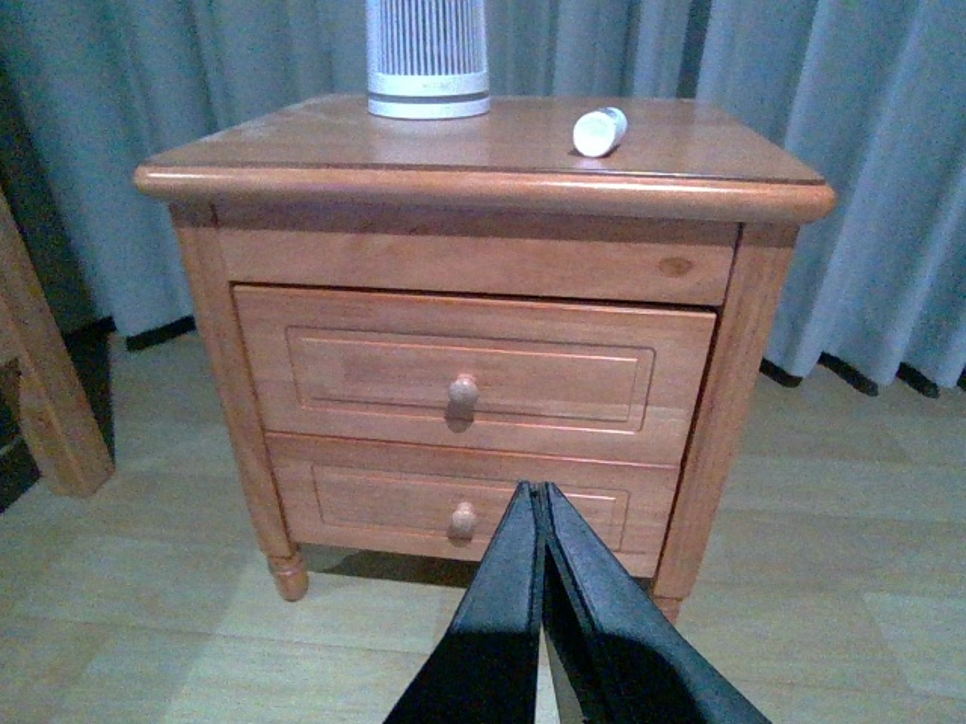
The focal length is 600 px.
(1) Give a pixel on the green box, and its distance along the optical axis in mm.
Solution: not in the image
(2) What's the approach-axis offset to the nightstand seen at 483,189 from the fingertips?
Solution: 332 mm
